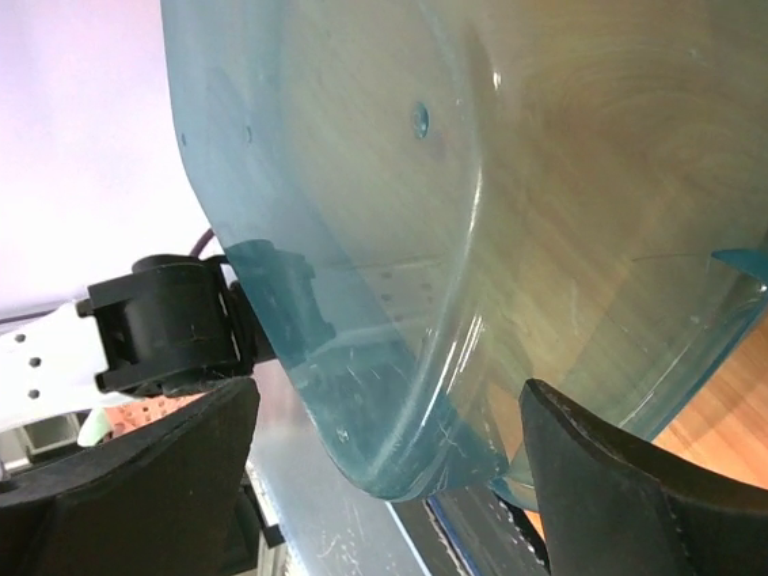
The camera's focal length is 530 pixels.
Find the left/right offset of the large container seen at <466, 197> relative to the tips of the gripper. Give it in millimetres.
32 to the right
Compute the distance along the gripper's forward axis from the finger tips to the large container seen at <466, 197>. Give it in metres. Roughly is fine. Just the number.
0.12
